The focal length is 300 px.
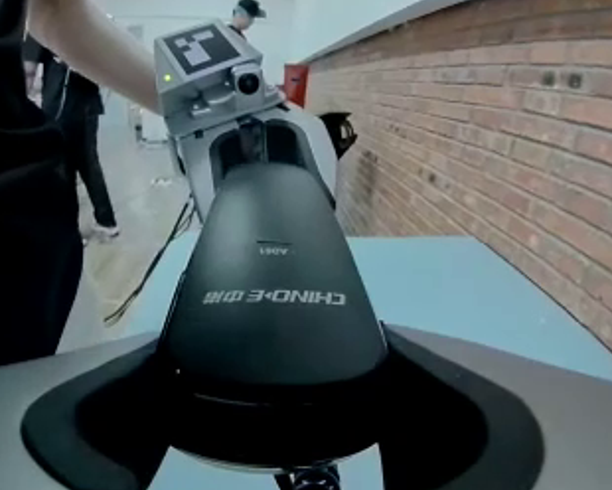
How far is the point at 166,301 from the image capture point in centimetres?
47.0

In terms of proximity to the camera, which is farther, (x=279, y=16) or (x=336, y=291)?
(x=279, y=16)

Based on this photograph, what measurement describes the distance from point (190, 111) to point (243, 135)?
0.05 m

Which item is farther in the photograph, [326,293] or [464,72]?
[464,72]

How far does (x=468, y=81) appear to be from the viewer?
2.491 feet

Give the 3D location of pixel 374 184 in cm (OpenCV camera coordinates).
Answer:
(36.4, -31.1, 154.1)

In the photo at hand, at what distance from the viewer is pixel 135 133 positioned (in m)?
4.58

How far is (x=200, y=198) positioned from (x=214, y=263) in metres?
0.08

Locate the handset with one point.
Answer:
(271,267)

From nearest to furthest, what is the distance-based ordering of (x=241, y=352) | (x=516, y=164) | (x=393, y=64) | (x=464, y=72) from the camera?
(x=241, y=352) → (x=516, y=164) → (x=464, y=72) → (x=393, y=64)

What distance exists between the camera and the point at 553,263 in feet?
1.82

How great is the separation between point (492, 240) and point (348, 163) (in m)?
1.34

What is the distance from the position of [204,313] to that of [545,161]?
75.1 cm

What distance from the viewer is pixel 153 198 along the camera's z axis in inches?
109.25

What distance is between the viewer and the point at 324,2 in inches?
72.39

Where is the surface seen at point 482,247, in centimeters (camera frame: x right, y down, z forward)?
(47.0, 2.2, 75.0)

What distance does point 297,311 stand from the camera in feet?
0.33

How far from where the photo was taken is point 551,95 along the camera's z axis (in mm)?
500
